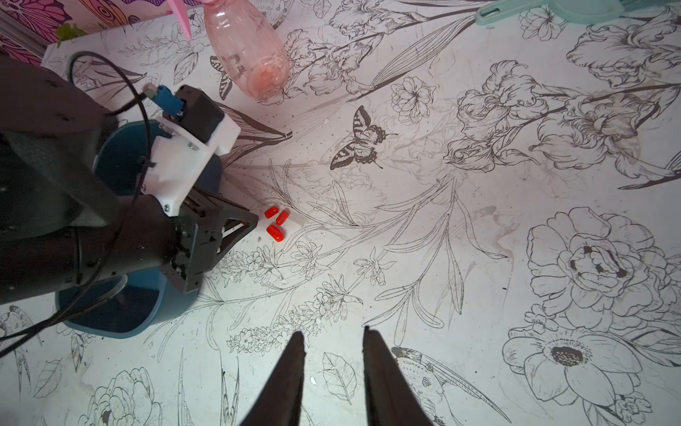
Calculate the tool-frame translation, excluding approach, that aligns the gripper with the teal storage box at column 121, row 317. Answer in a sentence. Move 26.7 cm left and 15.8 cm down.
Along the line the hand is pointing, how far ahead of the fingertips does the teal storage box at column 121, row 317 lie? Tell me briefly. 14.5 cm in the pointing direction.
